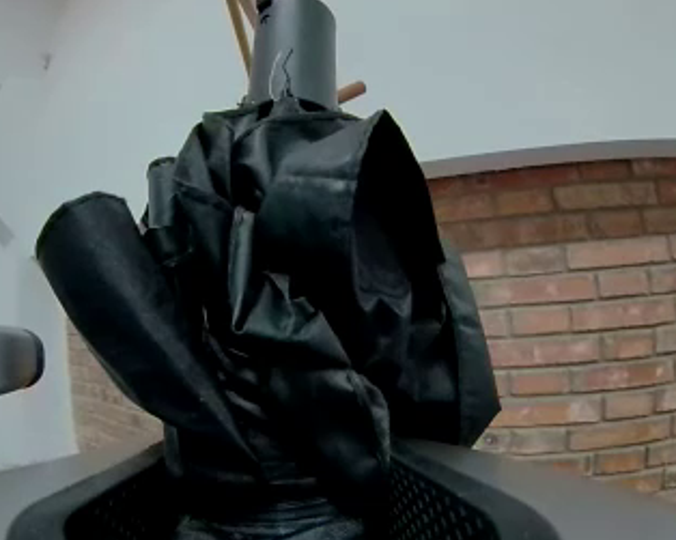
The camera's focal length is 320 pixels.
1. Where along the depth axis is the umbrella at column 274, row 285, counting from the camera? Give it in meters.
0.080
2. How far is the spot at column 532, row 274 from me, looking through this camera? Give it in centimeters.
59.0
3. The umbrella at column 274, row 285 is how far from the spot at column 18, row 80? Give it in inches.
67.0
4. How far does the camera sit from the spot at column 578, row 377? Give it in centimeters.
54.7
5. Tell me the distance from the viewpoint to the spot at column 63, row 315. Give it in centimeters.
98.3
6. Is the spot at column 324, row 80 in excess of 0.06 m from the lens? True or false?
True
